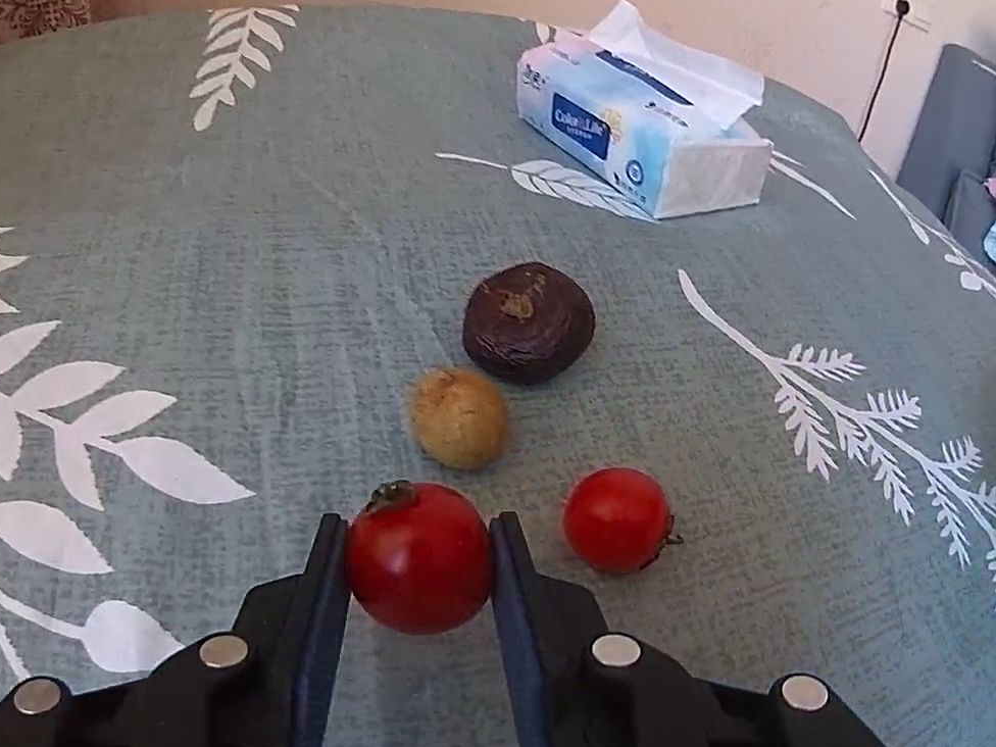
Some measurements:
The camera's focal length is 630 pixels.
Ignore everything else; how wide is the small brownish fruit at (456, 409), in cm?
Around 2.6 centimeters, I'd say.
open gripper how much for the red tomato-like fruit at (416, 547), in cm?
Maybe 2.7 centimeters.
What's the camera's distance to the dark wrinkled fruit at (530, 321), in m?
0.193 meters.
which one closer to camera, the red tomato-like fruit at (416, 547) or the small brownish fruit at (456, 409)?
The nearer one is the red tomato-like fruit.
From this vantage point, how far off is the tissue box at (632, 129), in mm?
Somewhere near 270 millimeters.
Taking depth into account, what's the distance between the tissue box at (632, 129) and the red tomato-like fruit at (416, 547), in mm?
The distance is about 240 millimeters.
